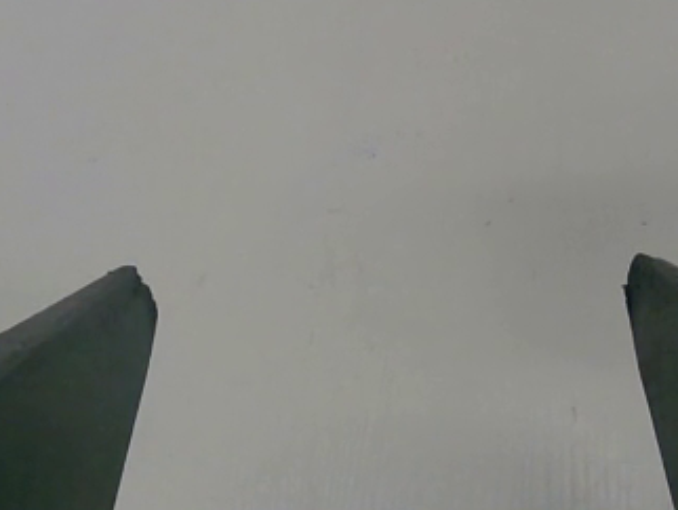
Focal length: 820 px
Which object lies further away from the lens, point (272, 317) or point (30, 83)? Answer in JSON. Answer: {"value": "point (30, 83)"}
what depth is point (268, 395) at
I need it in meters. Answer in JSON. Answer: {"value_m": 0.429}
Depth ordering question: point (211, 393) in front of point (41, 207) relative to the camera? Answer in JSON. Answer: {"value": true}
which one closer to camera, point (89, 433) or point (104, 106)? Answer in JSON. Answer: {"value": "point (89, 433)"}
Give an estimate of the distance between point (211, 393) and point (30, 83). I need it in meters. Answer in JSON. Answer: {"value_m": 0.270}
